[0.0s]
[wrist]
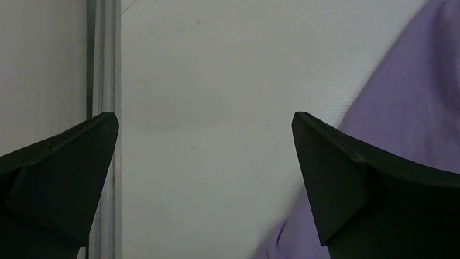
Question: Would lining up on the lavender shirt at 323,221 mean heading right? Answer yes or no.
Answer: Yes.

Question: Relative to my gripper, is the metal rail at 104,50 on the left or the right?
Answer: Left.

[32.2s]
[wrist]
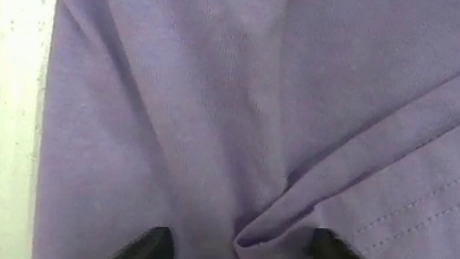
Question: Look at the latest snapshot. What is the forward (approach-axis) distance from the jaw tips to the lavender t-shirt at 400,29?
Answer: 45mm.

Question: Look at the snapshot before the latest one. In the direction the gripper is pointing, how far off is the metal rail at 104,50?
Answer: 261mm.

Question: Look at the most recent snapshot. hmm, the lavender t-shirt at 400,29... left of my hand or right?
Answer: Right.

